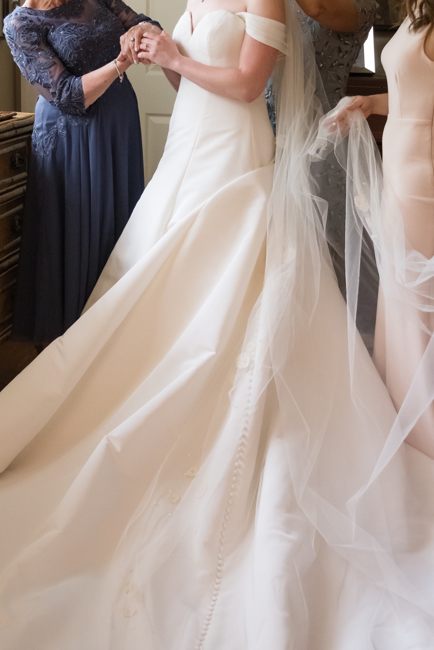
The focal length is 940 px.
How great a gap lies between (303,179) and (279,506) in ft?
2.99

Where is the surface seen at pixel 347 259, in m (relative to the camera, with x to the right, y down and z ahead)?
(0.34, -0.17, 2.42)

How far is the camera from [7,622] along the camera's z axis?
2.06 metres

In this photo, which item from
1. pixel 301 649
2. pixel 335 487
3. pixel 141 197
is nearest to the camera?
pixel 301 649

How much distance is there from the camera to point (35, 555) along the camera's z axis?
7.26ft

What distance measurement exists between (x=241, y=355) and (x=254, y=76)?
2.58 feet

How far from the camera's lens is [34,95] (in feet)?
16.8

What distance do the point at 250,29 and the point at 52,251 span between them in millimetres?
1053

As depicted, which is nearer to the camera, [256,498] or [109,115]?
[256,498]

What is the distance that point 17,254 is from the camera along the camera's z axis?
3479 millimetres

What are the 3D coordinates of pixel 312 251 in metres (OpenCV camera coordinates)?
(0.25, -0.20, 2.50)

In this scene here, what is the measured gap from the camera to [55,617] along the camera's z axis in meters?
2.07

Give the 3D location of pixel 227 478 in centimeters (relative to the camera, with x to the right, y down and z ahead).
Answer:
(2, 36, 225)

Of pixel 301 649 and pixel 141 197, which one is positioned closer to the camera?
pixel 301 649

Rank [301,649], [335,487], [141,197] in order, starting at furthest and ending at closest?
[141,197] > [335,487] > [301,649]

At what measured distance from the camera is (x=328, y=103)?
9.08ft

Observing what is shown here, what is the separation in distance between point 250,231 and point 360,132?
40cm

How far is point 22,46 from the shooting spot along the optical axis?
2.96 meters

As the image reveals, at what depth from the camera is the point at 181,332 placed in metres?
2.62

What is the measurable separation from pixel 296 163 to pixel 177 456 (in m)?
0.86

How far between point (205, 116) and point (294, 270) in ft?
1.84

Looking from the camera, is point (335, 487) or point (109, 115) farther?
point (109, 115)

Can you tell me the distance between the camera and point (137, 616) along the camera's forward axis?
6.72 ft
